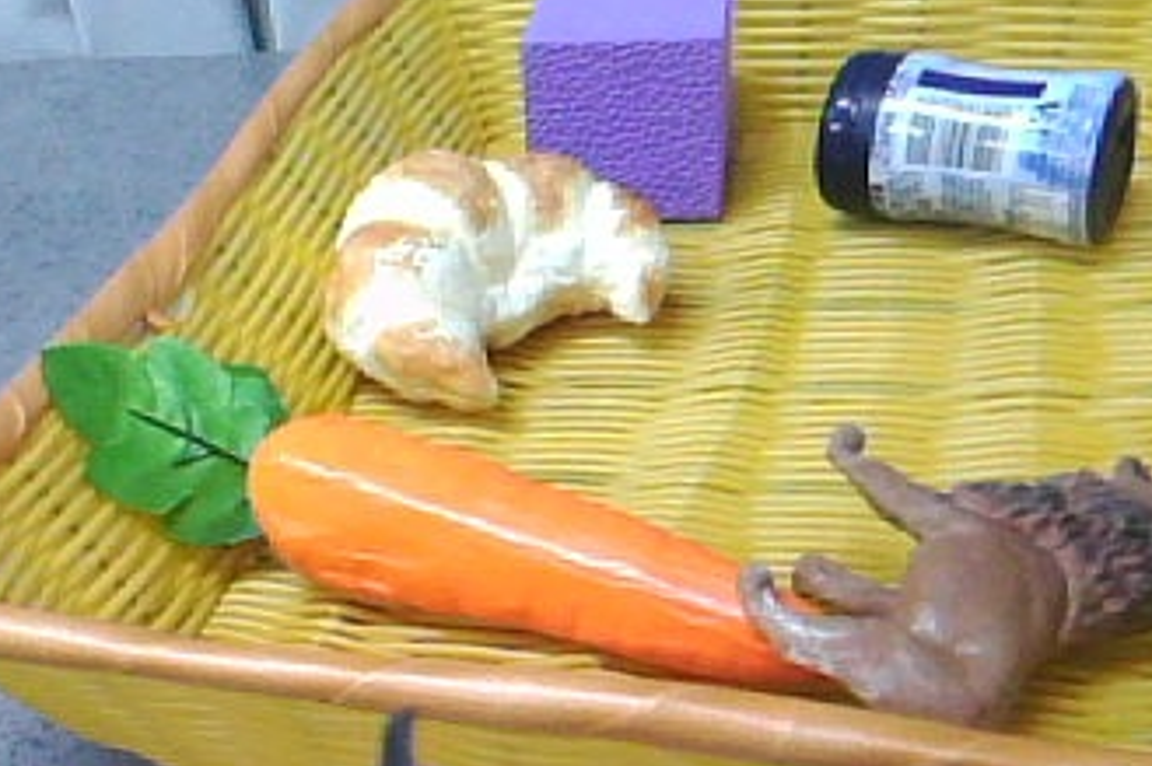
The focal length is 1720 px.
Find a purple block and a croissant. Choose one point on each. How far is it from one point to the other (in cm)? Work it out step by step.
Purple block: at (632, 43), depth ≈ 50.6 cm
Croissant: at (467, 246), depth ≈ 46.8 cm
Offset across the image ≈ 8.2 cm
Depth offset = 50.6 - 46.8 = 3.8 cm
Total distance = √(offset across the image² + depth offset²) = √(8.2² + 3.8²) = 9.0 cm
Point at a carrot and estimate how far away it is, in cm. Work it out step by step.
Pixel: (390, 515)
Edge pixels: (249, 473), (760, 634)
Apparent size = √((760 - 249)² + (634 - 473)²) = 536 px
Actual size ≈ 11.8 cm
Distance = focal length × actual size / apparent size = 1720 × 11.8 / 536 = 37.9 cm
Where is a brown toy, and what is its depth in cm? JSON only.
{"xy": [1041, 568], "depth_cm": 33.3}
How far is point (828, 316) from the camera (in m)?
0.487
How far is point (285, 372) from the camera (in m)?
0.468
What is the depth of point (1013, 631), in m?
0.324
